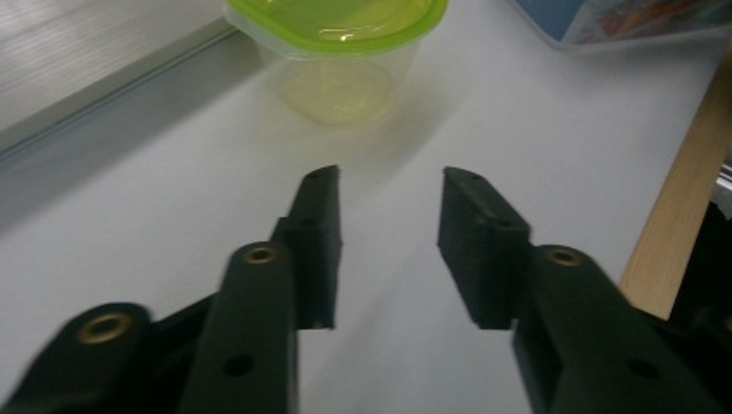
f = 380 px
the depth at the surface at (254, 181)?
Close to 0.190 m.

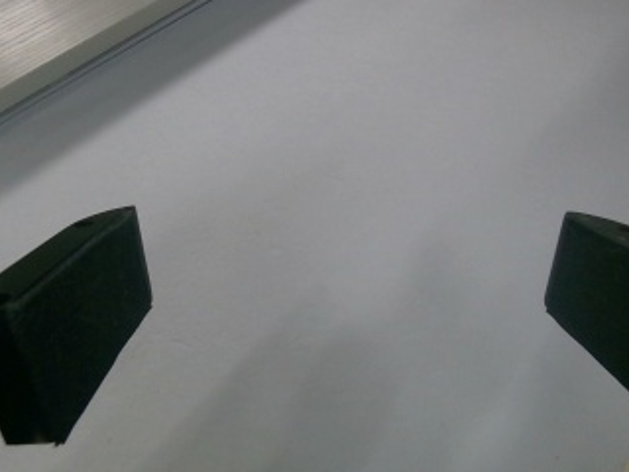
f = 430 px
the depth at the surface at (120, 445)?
Close to 0.124 m.

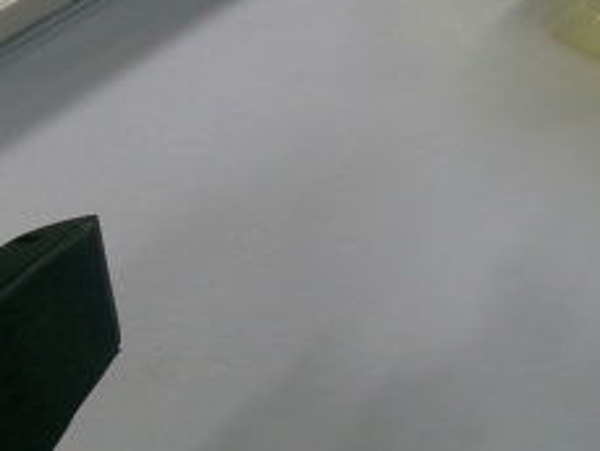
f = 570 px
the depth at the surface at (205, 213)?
Close to 0.165 m.

